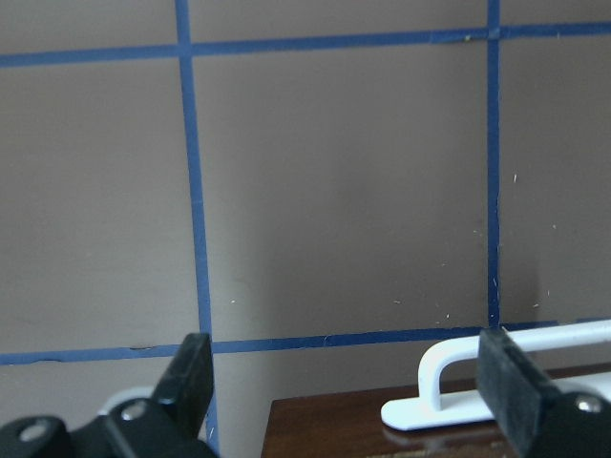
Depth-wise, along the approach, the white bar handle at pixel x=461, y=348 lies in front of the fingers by 6.3 centimetres.
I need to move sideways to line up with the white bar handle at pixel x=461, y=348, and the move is 6.3 centimetres to the right.
